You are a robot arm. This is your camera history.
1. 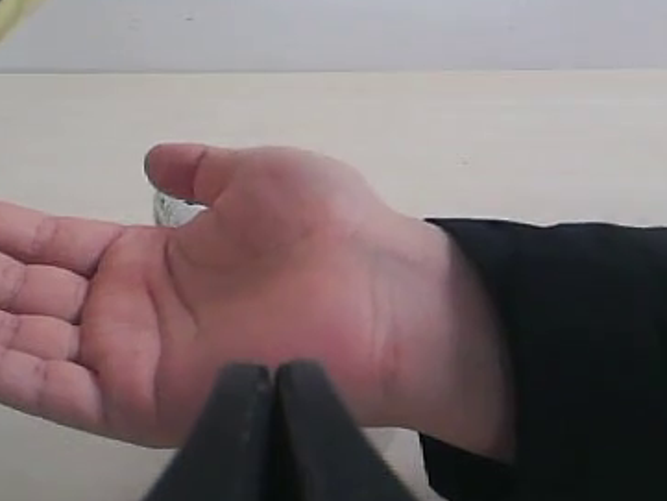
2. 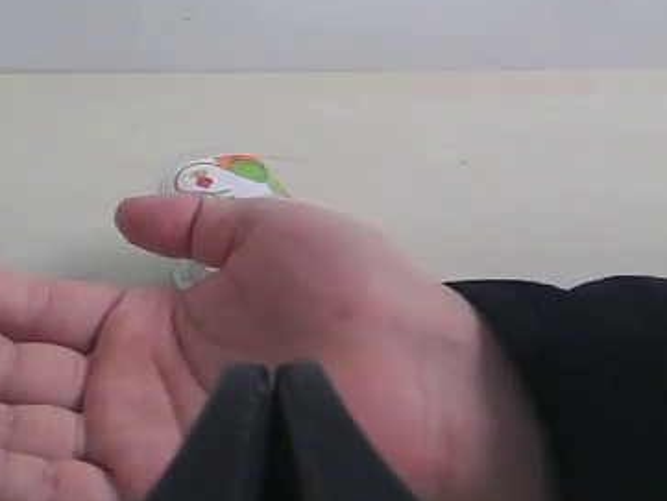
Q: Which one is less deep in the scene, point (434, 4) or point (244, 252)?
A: point (244, 252)
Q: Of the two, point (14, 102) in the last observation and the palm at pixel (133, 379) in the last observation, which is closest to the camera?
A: palm at pixel (133, 379) in the last observation
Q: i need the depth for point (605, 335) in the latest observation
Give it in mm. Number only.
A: 225
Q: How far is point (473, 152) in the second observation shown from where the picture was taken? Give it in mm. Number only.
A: 585
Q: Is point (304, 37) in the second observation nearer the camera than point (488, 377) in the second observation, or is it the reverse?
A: point (488, 377) in the second observation
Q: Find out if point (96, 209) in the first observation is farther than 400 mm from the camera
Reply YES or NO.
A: YES.
